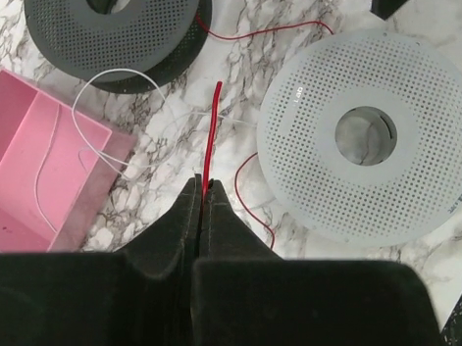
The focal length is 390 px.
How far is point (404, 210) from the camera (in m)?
0.339
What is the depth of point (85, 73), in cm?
40.0
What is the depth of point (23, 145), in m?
0.473
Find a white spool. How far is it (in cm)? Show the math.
Location: (318, 155)
Edges: (369, 29), (369, 245)
Apparent size = 245 - 29 = 216 px
Real size ≈ 19.8 cm
Depth = focal length * real size / apparent size = 390 * 19.8 / 216 = 35.8 cm
